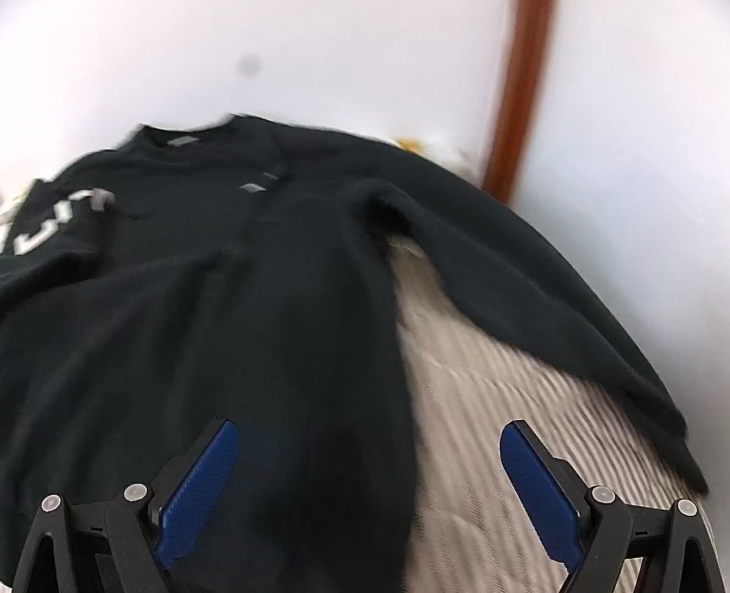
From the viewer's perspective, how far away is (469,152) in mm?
605

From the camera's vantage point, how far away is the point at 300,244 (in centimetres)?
31.0

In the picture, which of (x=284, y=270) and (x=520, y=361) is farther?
(x=284, y=270)

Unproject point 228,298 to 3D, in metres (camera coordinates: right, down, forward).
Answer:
(-0.101, 0.000, 0.239)

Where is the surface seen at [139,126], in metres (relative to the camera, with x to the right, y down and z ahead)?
(-0.393, -0.310, 0.446)

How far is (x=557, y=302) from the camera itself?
0.25m

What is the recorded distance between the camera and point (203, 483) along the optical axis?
0.08 meters

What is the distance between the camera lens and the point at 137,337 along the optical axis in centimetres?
19.7

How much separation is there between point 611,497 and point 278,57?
23.74 inches

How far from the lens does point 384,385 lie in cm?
19.2

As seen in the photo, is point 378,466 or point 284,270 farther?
point 284,270

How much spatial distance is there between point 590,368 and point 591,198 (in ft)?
1.02

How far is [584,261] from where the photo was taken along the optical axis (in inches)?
16.94

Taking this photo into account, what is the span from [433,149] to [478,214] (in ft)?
1.04

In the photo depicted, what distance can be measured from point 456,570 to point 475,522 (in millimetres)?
28

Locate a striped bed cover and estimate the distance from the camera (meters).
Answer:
(517,394), 0.205 meters

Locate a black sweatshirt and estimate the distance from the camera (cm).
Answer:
[208, 305], 23.1 cm

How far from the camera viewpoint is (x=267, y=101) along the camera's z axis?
0.48m

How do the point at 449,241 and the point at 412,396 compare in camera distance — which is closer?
the point at 412,396
